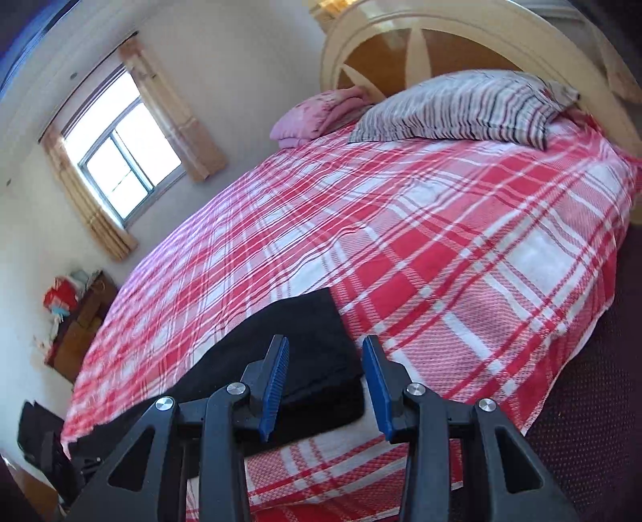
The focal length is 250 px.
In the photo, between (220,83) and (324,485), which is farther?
(220,83)

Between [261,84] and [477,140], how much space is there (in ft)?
7.101

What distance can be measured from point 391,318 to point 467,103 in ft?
1.364

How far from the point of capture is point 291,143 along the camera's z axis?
1169 mm

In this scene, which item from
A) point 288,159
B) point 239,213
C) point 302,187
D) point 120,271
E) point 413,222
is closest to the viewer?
point 413,222

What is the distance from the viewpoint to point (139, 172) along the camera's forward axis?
6.041 ft

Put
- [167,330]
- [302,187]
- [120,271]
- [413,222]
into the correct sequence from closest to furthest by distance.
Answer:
1. [413,222]
2. [167,330]
3. [302,187]
4. [120,271]

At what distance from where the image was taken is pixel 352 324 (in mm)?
180

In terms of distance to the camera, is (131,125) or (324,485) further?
(131,125)

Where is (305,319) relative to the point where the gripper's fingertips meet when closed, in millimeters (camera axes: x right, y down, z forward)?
(-16, 0, 76)

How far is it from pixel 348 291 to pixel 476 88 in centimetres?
44.8

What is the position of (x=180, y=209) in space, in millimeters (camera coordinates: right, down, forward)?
(-1372, -627, 2098)

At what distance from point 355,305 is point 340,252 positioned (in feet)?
0.284

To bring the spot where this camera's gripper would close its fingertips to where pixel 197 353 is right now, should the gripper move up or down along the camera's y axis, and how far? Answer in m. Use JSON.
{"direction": "down", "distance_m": 0.071}

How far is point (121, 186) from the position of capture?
1847 mm

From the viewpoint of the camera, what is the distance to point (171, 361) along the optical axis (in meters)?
0.344

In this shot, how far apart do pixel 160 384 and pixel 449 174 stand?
51.4cm

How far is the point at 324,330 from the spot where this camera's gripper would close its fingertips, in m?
0.062

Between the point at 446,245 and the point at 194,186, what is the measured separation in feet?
7.875

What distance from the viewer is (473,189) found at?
0.680ft

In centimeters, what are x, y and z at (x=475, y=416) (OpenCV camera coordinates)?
(4.9, 4.6, 6.1)

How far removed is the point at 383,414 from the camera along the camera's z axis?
0.071m

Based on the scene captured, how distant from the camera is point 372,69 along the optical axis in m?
0.815

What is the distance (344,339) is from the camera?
0.176 metres

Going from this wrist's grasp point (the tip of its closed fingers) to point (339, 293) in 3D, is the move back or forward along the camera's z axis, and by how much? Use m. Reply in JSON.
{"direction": "forward", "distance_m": 0.084}

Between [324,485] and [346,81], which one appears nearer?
[324,485]

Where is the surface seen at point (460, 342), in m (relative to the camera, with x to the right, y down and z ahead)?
(0.078, 0.038, 0.125)
